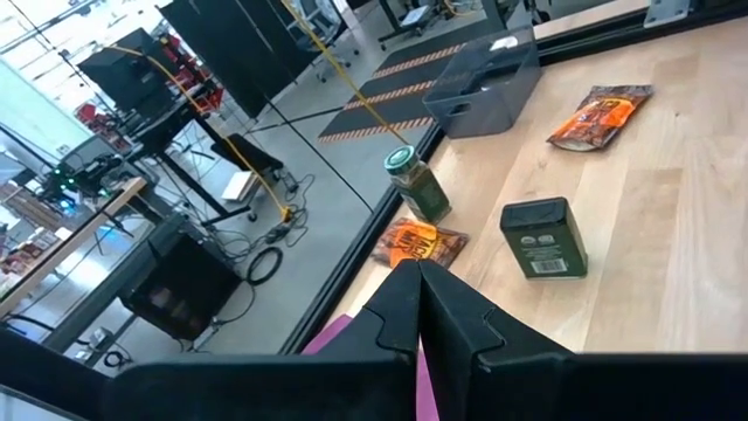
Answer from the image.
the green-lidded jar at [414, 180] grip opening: 5.0 cm.
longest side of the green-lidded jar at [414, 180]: 11.3 cm.
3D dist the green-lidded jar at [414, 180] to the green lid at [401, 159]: 3.2 cm.
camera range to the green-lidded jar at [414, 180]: 48.5 cm.
